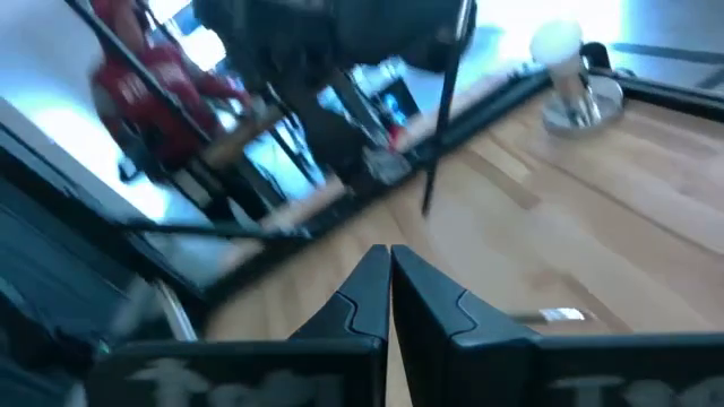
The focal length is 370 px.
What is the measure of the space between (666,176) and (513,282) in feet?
0.62

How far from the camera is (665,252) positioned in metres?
0.33

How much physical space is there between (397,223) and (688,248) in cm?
33.7

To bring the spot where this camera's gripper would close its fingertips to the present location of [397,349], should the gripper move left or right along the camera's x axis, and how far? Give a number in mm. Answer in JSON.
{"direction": "right", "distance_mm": 31}

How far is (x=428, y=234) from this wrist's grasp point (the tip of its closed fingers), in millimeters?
409

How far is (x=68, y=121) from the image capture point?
10.648 feet

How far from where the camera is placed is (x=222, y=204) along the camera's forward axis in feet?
5.82

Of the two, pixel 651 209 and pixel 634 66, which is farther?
pixel 634 66

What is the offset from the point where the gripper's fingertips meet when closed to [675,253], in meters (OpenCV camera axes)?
(0.267, 0.028, 0.210)

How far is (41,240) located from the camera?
97.23 inches

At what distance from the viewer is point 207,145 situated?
169.4 centimetres

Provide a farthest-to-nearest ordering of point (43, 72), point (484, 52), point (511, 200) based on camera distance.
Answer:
point (43, 72) > point (484, 52) > point (511, 200)

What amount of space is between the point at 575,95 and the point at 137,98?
1711 millimetres

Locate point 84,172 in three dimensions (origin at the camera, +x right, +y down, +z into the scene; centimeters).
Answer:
(-245.9, -25.8, 326.2)

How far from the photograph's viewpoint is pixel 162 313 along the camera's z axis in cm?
72.6

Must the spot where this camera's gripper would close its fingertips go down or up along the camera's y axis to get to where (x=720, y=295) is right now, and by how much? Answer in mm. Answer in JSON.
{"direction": "down", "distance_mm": 55}

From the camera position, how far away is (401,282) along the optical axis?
0.09 meters

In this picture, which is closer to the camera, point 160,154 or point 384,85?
point 160,154

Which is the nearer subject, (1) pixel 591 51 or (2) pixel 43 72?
(1) pixel 591 51

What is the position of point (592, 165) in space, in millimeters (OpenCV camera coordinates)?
(279, -43, 439)

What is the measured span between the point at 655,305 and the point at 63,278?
3145 mm

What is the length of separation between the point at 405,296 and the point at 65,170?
3.91 metres

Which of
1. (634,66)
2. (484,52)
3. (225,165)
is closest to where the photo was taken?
(225,165)

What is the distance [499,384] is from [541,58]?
1.598 ft

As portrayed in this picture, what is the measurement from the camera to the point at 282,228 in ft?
2.05

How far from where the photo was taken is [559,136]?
0.50m

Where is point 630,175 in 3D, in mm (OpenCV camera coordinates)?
(297, -28, 400)
